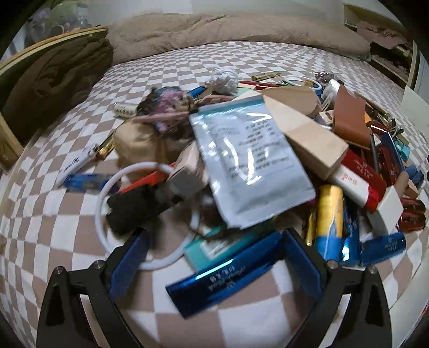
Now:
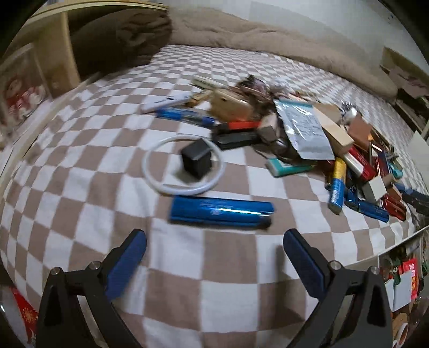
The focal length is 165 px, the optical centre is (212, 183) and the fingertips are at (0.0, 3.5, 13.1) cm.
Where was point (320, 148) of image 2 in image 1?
[282, 189]
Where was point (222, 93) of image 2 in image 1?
[119, 132]
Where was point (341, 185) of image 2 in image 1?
[332, 243]
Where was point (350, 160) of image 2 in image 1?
[346, 182]
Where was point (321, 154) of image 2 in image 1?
[286, 198]
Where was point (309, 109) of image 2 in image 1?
[259, 107]
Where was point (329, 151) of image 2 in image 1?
[304, 186]
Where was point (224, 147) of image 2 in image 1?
[121, 231]
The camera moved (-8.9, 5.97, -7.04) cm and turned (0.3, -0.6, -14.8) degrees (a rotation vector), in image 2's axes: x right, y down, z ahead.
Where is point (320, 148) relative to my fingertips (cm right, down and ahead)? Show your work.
In image 1: (282, 189)
Lens distortion: too large to triangulate
Estimated depth ≈ 16.8 cm
Right of the camera ≈ 13.1 cm
Down from the camera ≈ -4.3 cm
Offset = (right, down, depth) - fingertips = (13.1, -4.3, 16.8) - (0.0, 3.5, 13.1) = (13.1, -7.8, 3.7) cm
Between the fingers? no
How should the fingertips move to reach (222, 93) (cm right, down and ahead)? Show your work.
In image 1: (119, 132)
Lens distortion: too large to triangulate
Estimated depth ≈ 21.0 cm
Right of the camera ≈ 1.4 cm
Down from the camera ≈ -12.9 cm
Offset = (right, down, depth) - fingertips = (1.4, -12.9, 21.0) - (0.0, 3.5, 13.1) = (1.4, -16.4, 7.9) cm
Between the fingers? no
